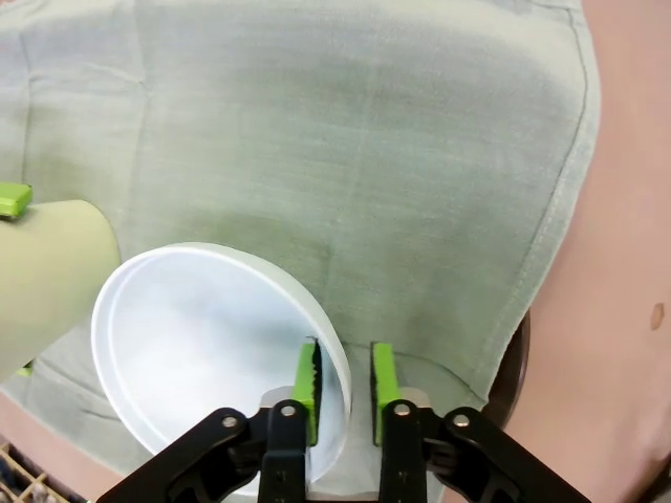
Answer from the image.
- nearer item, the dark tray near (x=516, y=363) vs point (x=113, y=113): the dark tray near (x=516, y=363)
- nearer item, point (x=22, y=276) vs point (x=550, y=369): point (x=22, y=276)
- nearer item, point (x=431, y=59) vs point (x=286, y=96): point (x=431, y=59)
